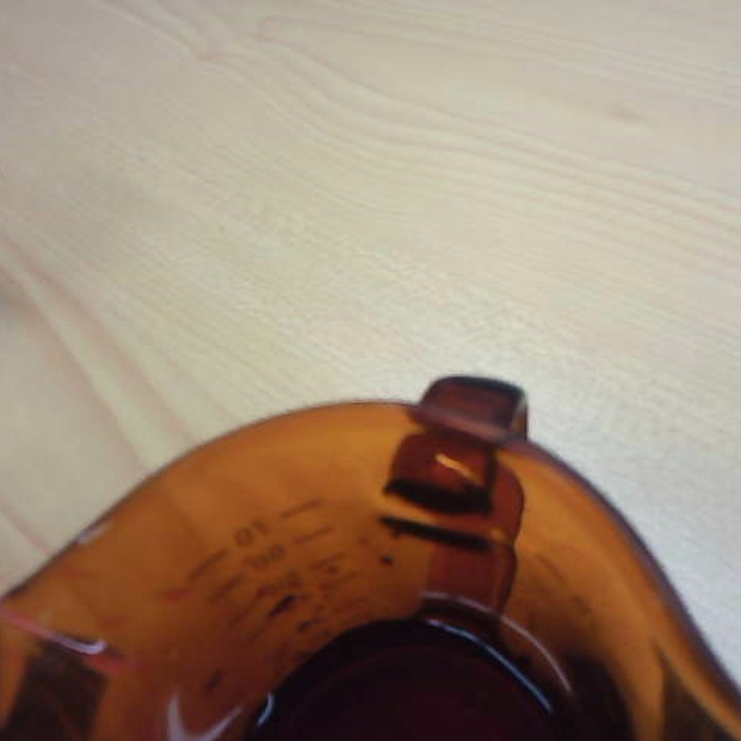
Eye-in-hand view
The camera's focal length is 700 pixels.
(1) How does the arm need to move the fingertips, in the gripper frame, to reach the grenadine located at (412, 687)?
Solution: 6 mm to the right, 12 mm down, 2 mm forward.
